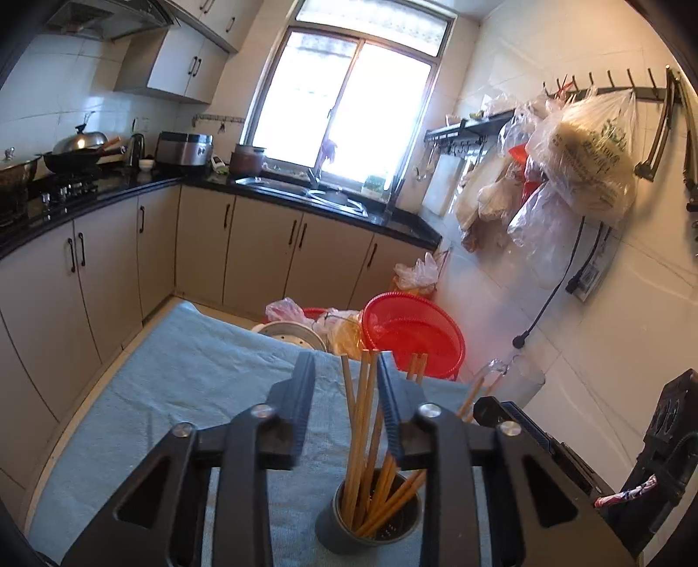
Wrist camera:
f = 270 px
Operator: What's the range from the camera to the spot at pixel [346, 84]?
(A) 5 feet
(B) 8 feet
(C) 13 feet
Robot: (A) 5 feet
Operator: Judging from the image, how far is the spot at pixel [287, 124] from the spot at pixel [316, 324]?
(A) 11 feet
(B) 24 feet
(C) 2 feet
(D) 5 feet
Robot: (D) 5 feet
Operator: What's the spatial distance between the spot at pixel [432, 450] and the spot at pixel [128, 253]?
(A) 4 feet
(B) 2 feet
Robot: (A) 4 feet
